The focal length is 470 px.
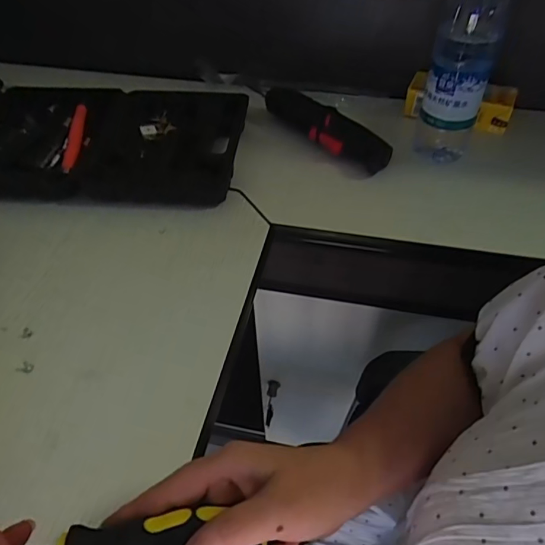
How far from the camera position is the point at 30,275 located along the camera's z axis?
449 mm

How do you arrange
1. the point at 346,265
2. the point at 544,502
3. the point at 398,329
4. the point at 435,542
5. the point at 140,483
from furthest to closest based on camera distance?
the point at 398,329 > the point at 346,265 > the point at 140,483 > the point at 435,542 > the point at 544,502

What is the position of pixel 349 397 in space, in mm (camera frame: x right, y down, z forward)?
(130, 212, 792)

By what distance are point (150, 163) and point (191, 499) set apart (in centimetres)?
40.5

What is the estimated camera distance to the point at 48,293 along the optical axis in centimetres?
43.8

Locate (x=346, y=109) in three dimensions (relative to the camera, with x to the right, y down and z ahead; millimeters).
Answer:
(103, -224, 645)

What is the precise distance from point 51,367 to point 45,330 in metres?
0.041

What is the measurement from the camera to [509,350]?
0.316m

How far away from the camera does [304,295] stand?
619 mm

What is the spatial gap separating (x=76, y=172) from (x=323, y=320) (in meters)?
0.367

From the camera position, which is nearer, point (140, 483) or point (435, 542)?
point (435, 542)

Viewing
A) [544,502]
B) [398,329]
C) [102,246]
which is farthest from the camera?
[398,329]

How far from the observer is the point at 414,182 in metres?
0.548

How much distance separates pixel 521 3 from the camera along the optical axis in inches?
20.10

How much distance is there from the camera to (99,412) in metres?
0.360

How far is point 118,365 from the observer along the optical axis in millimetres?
392

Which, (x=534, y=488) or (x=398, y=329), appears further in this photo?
(x=398, y=329)

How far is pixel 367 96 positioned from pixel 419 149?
126mm

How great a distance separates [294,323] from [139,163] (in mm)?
301

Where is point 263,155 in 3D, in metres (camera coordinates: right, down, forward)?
(-0.011, -0.144, 0.576)

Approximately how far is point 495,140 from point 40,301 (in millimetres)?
549

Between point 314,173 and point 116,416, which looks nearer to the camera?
point 116,416

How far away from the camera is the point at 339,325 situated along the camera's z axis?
65.5cm
